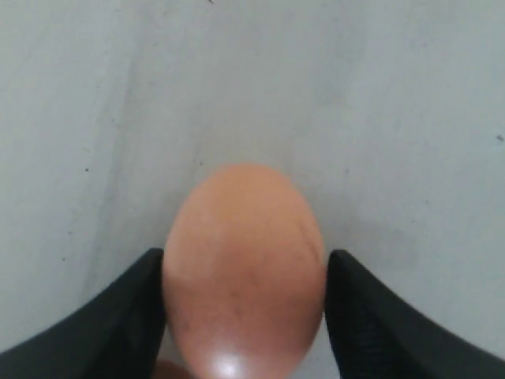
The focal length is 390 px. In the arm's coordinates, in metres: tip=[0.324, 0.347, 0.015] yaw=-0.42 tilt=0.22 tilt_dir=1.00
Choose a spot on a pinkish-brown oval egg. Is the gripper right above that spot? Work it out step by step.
Pinkish-brown oval egg: pixel (243, 261)
Going straight down, the gripper lands at: (249, 277)
Offset right in the image ≈ -0.003 m
Offset up in the image ≈ 0.014 m
Image right, in the arm's axes = (cos(yaw), sin(yaw)) = (cos(-0.42), sin(-0.42)) = (0.913, -0.408)
Image up, in the arm's axes = (-sin(yaw), cos(yaw)) = (0.408, 0.913)
Move = offset right × image right + offset up × image up = -0.003 × (0.913, -0.408) + 0.014 × (0.408, 0.913) = (0.003, 0.014) m
Target = tip + move = (0.324, 0.347) + (0.003, 0.014) = (0.327, 0.361) m
Length of the move = √(0.003² + 0.014²) = 0.014 m
Lined up (within 0.02 m)? 0.014 < 0.02, so yes
